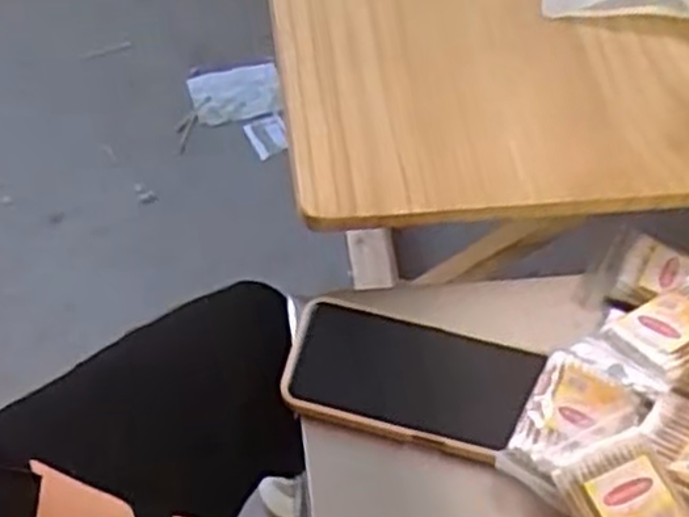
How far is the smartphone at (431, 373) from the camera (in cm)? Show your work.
Edge pixels: (294, 351), (523, 409)
True span across the line of sight ≈ 14.2 cm
Span in the image = sqrt((523 - 294)^2 + (409 - 351)^2) = 236 px
Focal length ≈ 910 px
Distance = focal length * true span / span in the image = 910 * 14.2 / 236 = 54.8 cm
